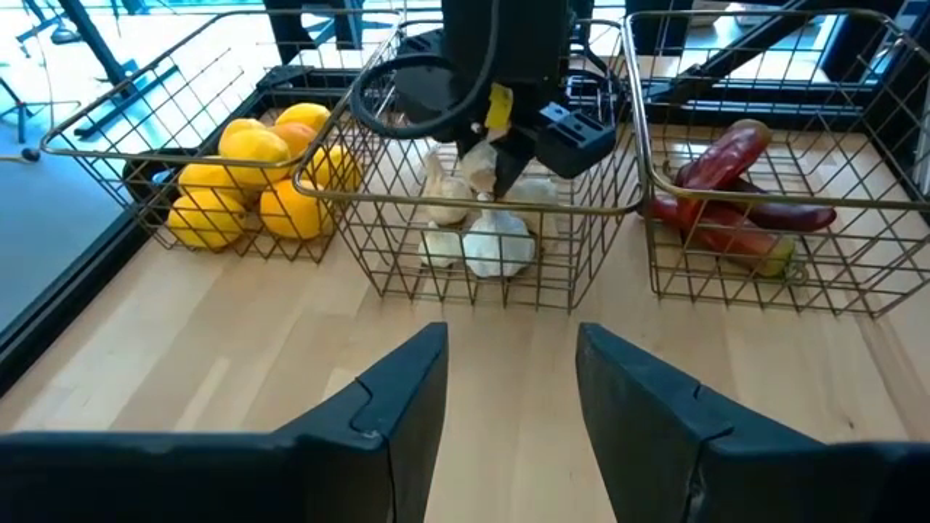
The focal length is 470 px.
If the garlic bulb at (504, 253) is tapped gently on its left side as the camera sees it, so it shifts a bit, are the lemon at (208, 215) and the garlic bulb further apart or closer together afterwards?
1: further apart
2: closer together
1: further apart
Which side of the image, right or left, is nearer to the lemon?
1: right
2: left
2: left
